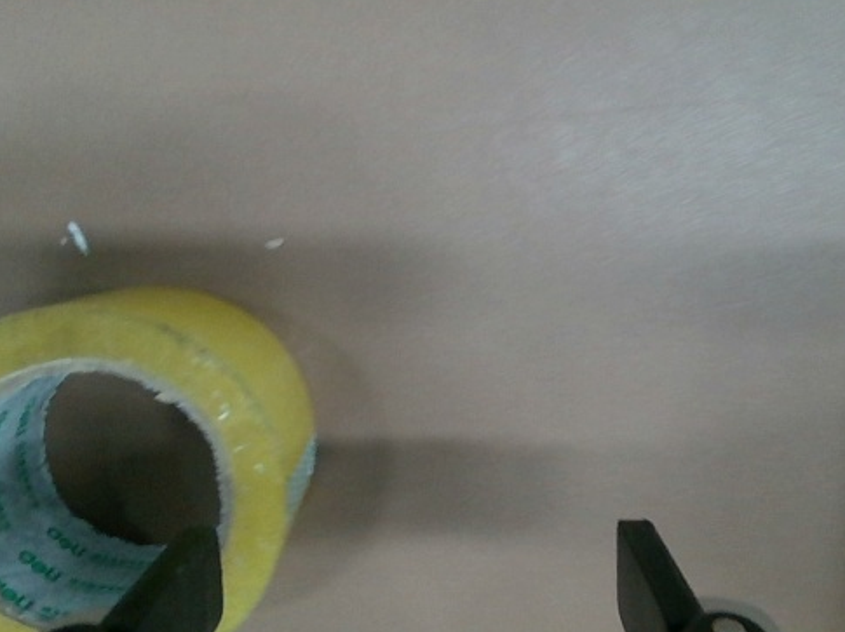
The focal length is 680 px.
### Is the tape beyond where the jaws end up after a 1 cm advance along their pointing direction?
Yes

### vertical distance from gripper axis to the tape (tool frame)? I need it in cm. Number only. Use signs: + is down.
+2.2

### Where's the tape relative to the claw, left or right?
left

